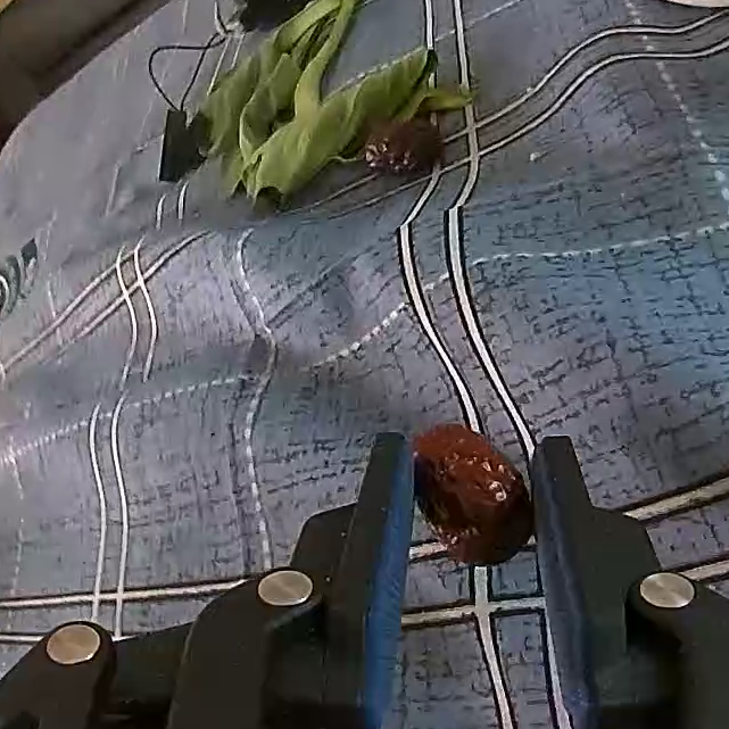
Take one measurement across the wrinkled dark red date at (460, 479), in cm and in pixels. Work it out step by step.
Real size ≈ 2.9 cm
Edges: (428, 430), (513, 557)
Size in the image = √((513 − 428)² + (557 − 430)²) = 153 px
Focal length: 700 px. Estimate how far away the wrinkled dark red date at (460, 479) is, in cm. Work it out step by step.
Distance = focal length × real size / size in the image = 700 × 2.9 / 153 = 13.3 cm
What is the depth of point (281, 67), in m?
0.32
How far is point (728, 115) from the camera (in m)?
0.18
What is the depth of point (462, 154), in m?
0.23
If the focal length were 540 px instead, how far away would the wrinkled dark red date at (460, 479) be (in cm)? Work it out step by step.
Distance = focal length × real size / size in the image = 540 × 2.9 / 153 = 10.2 cm
